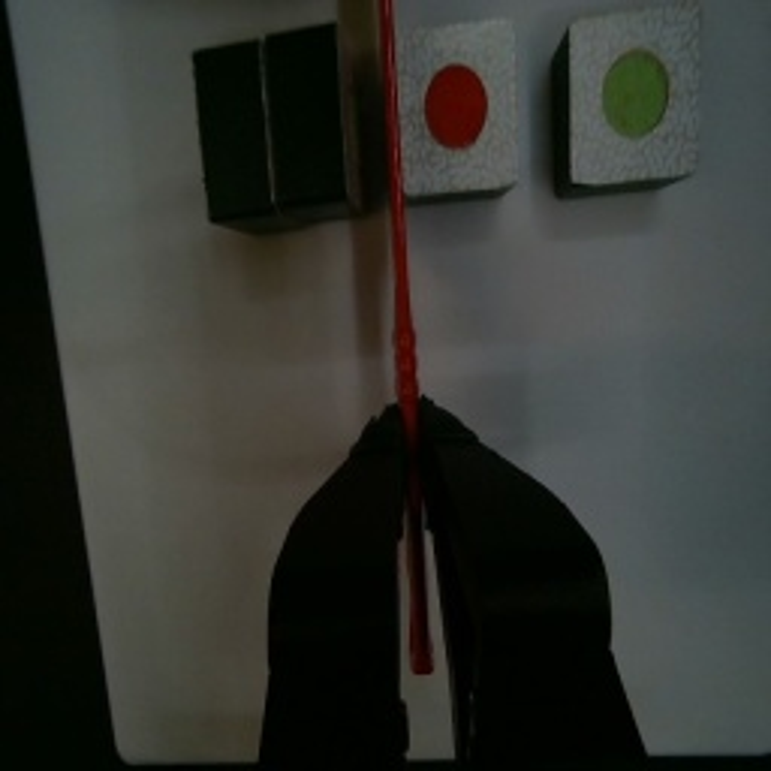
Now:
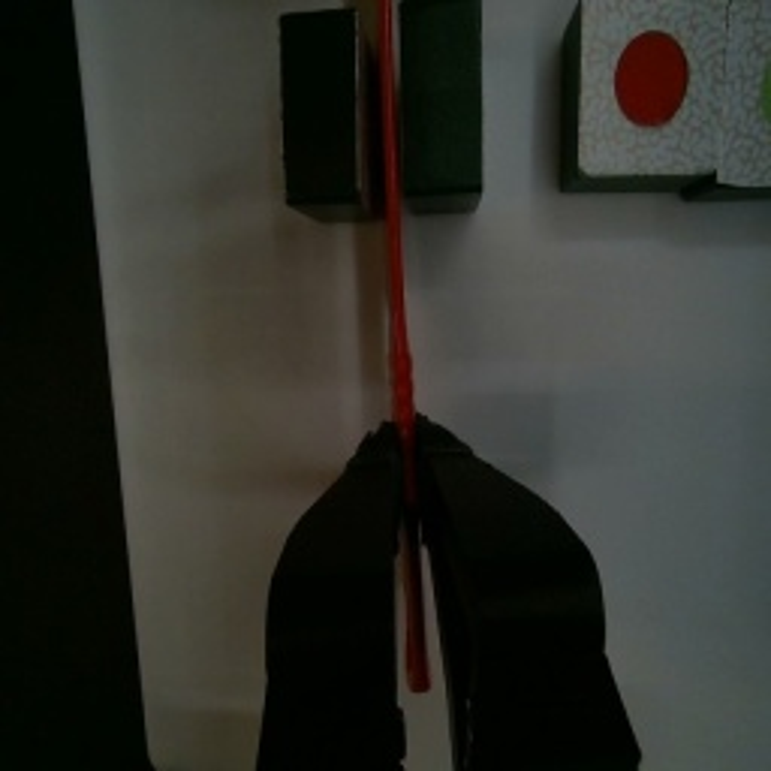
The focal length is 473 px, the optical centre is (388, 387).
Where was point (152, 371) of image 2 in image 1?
[113, 365]
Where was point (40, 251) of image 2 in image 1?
[7, 257]
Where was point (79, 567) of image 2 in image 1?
[50, 550]
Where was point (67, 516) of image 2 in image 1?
[38, 502]
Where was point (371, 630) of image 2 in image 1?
on the gripper
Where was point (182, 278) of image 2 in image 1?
[139, 279]
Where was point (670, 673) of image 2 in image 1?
hidden
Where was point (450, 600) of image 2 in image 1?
on the gripper
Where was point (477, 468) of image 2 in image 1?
on the gripper
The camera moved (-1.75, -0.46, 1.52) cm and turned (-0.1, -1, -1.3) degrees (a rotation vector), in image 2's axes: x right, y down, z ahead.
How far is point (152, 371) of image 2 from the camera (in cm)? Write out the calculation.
Match in image 1: (113, 365)
Lens distortion: small
Corrected for the turn = (113, 365) rotated by (0.1, 1, 1.3) degrees = (124, 358)
Disparity in x = 124 − 152 = -28 px
Pixels from centre = 124 − 388 = -264 px
Depth = (focal length × move right − pixels from centre × move ahead) ÷ disparity = (473 × (-1.75) − (-264) × 1.52) ÷ (-28) = (-827.75 − (-401.28)) ÷ (-28) = -426.47 ÷ (-28) = 15.2 cm
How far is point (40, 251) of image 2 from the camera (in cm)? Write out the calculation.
Match in image 1: (7, 257)
Lens distortion: small, but non-square pixels can throw off triangulation
Depth by eye ≈ 15.3 cm
